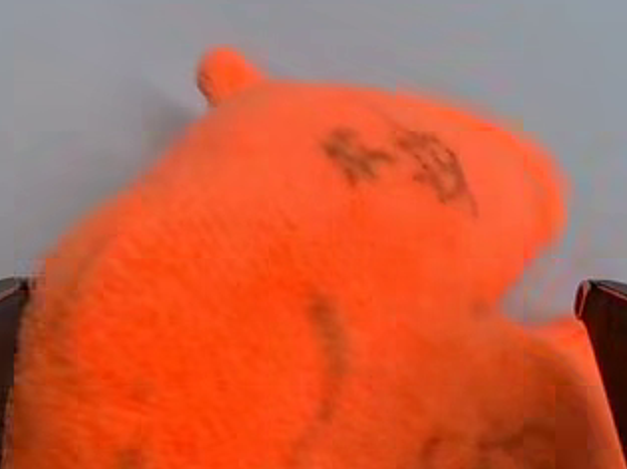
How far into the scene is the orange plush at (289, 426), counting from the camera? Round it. ~9 cm
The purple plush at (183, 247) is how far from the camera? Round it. I don't see any purple plush in this image.
